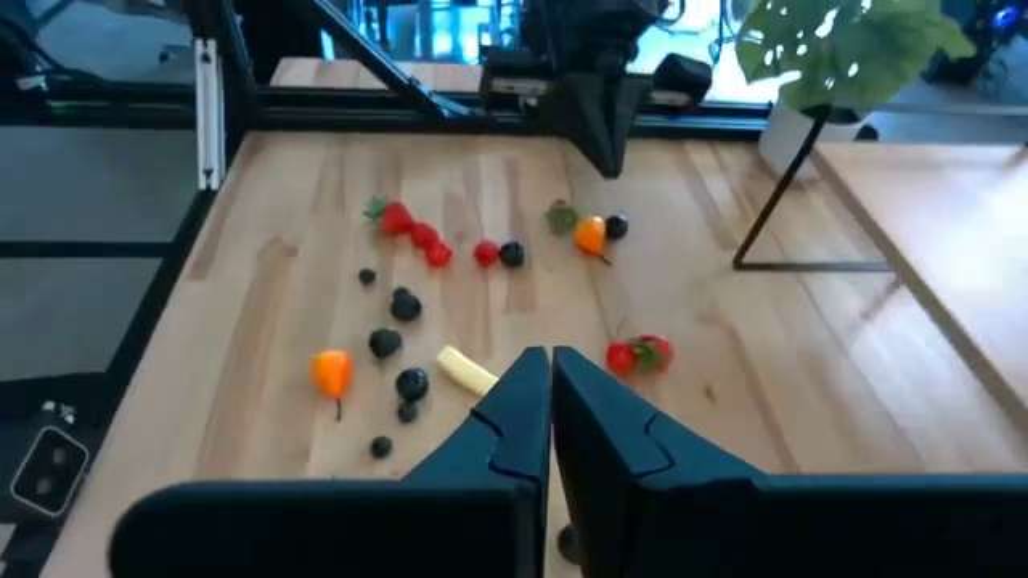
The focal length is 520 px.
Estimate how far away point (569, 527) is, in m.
0.33
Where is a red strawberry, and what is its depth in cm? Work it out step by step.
Pixel: (387, 211)
Edge pixels: (372, 199), (405, 232)
Apparent size = sqrt((405 - 372)^2 + (232 - 199)^2) = 47 px
Real size ≈ 4.8 cm
Depth = focal length * real size / apparent size = 520 * 4.8 / 47 = 53.1 cm
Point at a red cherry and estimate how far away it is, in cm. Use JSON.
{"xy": [487, 249], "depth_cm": 48.7}
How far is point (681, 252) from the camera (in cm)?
52.6
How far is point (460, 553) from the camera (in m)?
0.04
